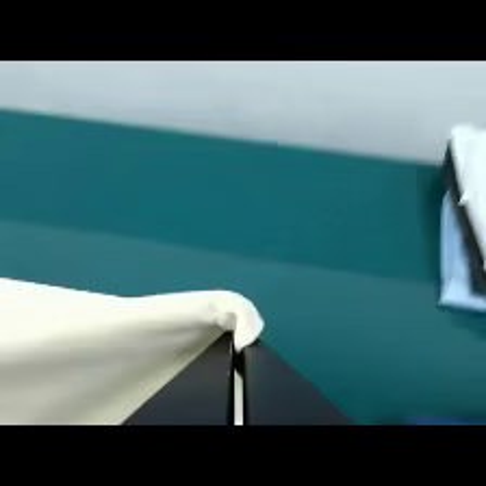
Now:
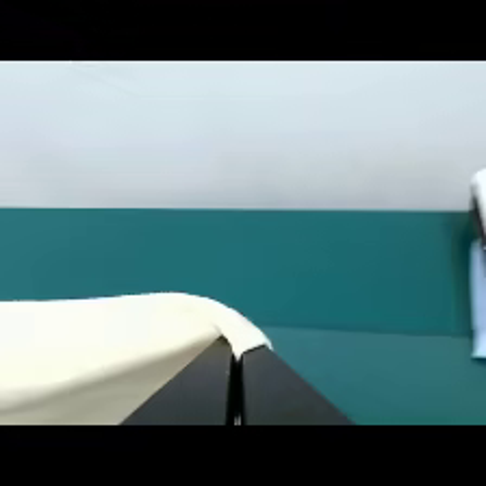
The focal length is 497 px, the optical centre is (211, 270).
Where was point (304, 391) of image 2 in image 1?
on the gripper
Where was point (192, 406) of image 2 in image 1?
on the gripper
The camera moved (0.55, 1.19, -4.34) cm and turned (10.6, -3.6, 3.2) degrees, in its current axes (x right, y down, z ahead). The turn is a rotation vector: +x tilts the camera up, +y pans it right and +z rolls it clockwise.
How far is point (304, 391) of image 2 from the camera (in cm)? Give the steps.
In image 1: it moves with the camera, so can't triangulate
Depth ≈ 12.4 cm
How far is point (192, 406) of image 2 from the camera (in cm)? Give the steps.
In image 1: it moves with the camera, so can't triangulate
Depth ≈ 11.2 cm
